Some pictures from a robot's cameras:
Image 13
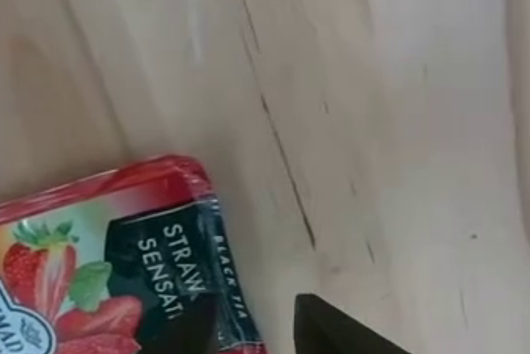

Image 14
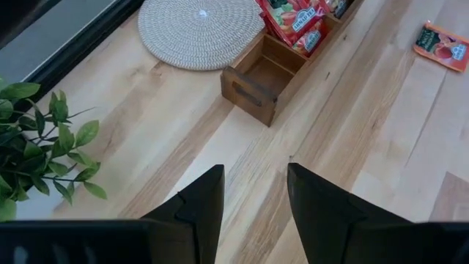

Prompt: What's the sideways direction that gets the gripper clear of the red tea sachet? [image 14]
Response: left

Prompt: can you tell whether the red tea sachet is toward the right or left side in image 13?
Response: left

